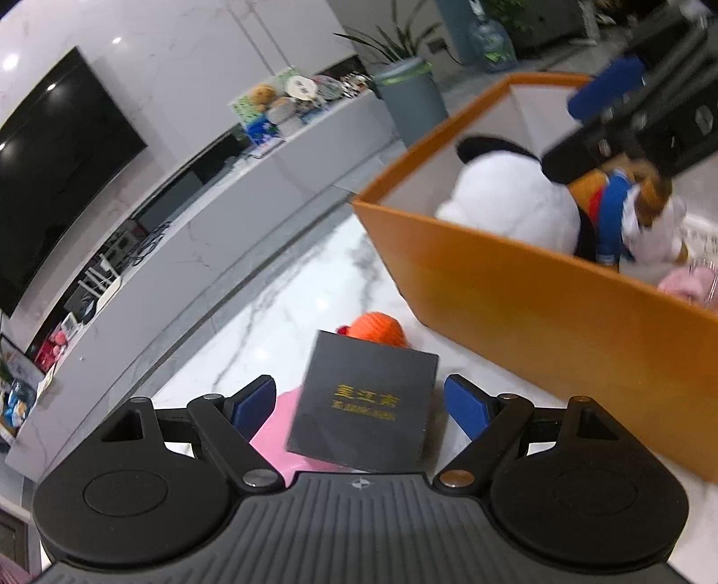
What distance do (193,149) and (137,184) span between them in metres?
0.289

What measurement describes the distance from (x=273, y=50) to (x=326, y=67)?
0.278 m

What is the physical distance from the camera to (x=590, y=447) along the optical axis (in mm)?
60

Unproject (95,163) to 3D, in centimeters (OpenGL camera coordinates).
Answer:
(-106.5, 55.2, -92.4)

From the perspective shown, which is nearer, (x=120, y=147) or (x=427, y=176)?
(x=427, y=176)

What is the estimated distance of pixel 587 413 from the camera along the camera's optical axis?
0.253 ft

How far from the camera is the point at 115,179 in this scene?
1054mm

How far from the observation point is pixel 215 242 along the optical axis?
4.073 feet

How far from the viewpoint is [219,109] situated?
1.171m

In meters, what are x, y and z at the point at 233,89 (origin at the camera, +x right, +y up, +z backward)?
(-0.557, 0.919, -1.154)

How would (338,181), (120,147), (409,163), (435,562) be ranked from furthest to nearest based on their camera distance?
(338,181), (120,147), (409,163), (435,562)

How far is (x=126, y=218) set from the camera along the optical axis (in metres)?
1.170

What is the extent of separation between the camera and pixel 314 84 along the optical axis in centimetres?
122.6

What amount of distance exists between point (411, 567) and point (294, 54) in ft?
5.507

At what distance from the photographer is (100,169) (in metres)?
0.949

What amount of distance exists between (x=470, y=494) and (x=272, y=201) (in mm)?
1371

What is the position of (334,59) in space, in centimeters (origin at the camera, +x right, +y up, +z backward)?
(-13.2, 116.5, -130.1)

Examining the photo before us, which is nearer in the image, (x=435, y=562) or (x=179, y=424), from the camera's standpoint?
(x=435, y=562)

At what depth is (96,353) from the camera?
44.22 inches

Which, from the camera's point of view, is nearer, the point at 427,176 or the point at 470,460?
the point at 470,460

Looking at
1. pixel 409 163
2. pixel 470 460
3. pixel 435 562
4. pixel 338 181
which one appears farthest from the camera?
pixel 338 181

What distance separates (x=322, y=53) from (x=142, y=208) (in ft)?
3.577

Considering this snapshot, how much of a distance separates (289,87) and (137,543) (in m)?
1.556
